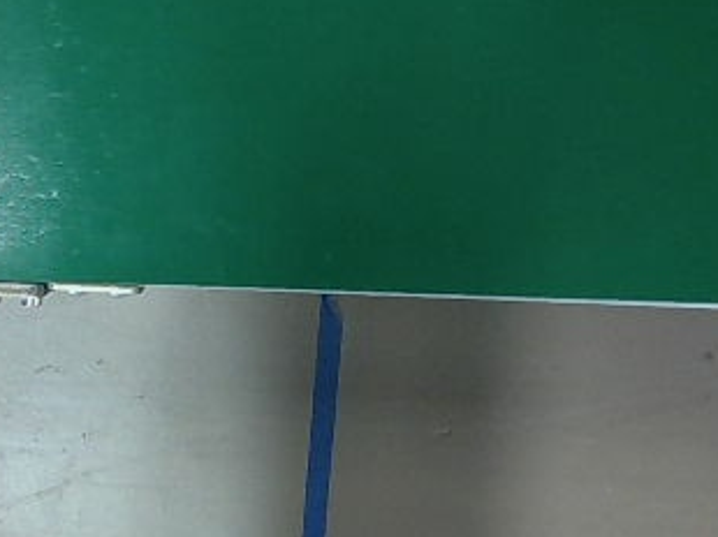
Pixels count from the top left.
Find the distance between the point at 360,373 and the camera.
456 mm
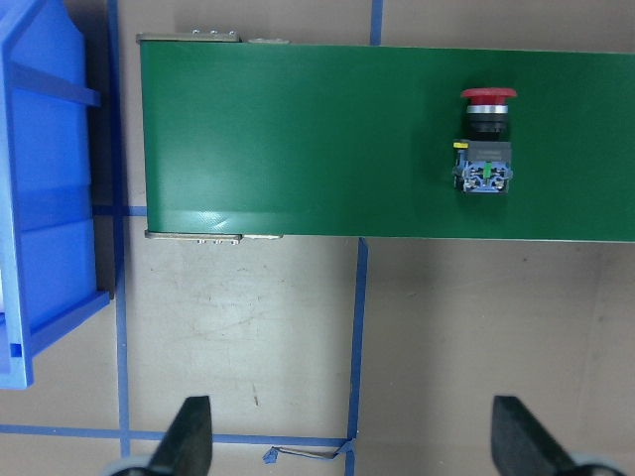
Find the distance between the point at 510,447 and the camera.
131 mm
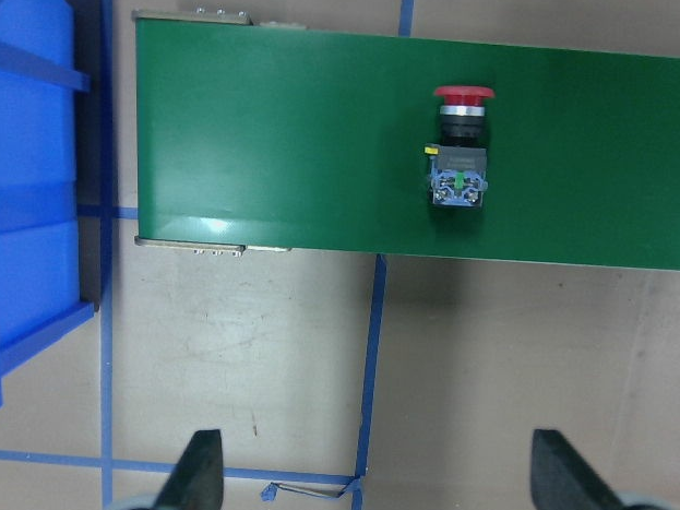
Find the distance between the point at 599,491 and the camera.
111 mm
